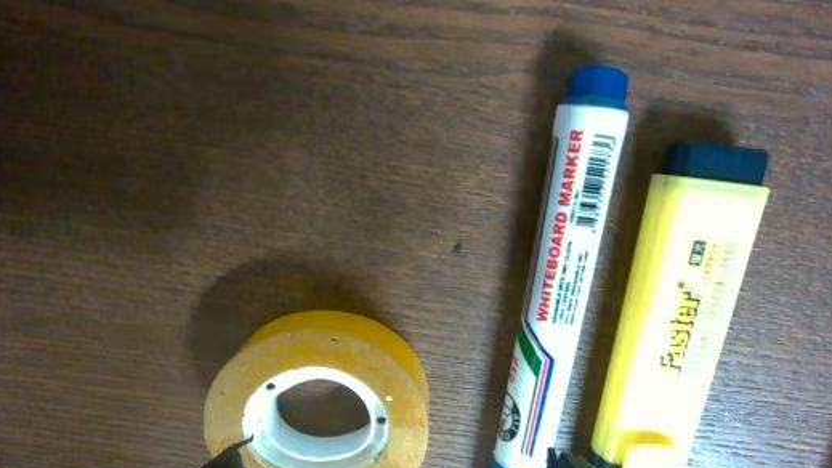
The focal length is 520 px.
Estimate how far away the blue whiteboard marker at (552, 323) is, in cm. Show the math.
Real span ≈ 1.4 cm
Edge pixels: (524, 318), (580, 328)
Span in pixels = √((580 − 524)² + (328 − 318)²) = 57 px
Depth = focal length × real span / span in pixels = 520 × 1.4 / 57 = 12.8 cm
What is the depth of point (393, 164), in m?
0.134
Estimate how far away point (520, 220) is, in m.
0.137
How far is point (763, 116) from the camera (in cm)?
12.9
